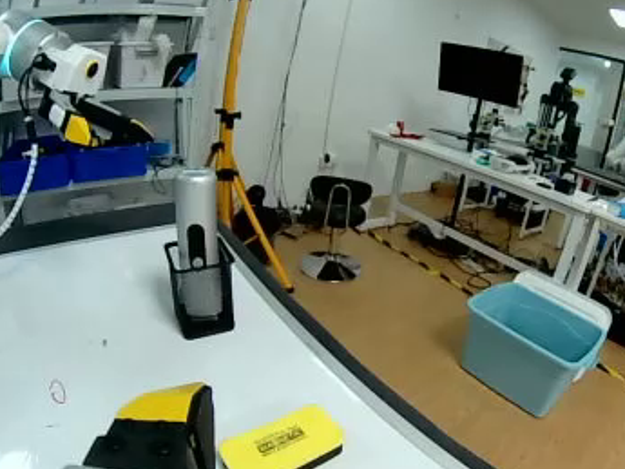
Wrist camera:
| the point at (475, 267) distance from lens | 2.4 m |
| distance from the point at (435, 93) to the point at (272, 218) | 2.2 m |
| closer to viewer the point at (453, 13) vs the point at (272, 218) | the point at (272, 218) |
